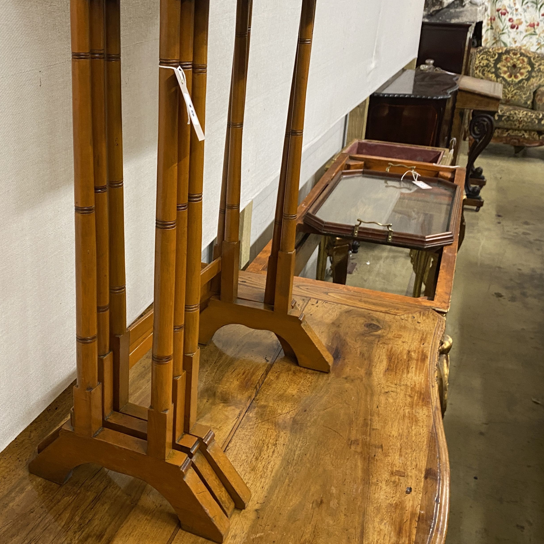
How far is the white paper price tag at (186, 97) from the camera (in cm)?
56.2
